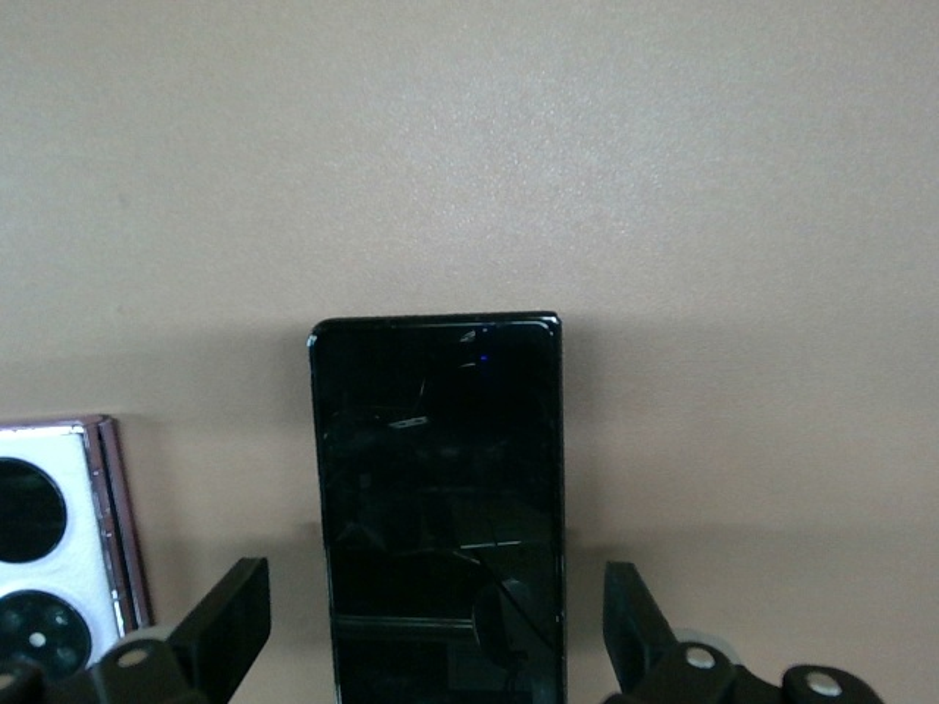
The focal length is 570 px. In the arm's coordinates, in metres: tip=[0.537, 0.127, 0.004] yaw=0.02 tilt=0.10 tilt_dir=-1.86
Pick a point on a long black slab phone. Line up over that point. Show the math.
Long black slab phone: at (439, 506)
Spot straight below the gripper: (438, 573)
Gap right in the picture ≈ 0.000 m
Gap up in the picture ≈ 0.021 m
Picture right, in the arm's axes = (cos(yaw), sin(yaw)) = (cos(0.02), sin(0.02)) = (1.000, 0.020)
Picture up, in the arm's axes = (-sin(yaw), cos(yaw)) = (-0.020, 1.000)
Move = gap right · picture right + gap up · picture up = 0.000 · (1.000, 0.020) + 0.021 · (-0.020, 1.000) = (0.000, 0.021) m
Goal = tip + move = (0.537, 0.127) + (0.000, 0.021) = (0.537, 0.148) m
Length of the move = √(0.000² + 0.021²) = 0.021 m
Lined up before the move (within 0.02 m)? 0.021 ≥ 0.02, so no
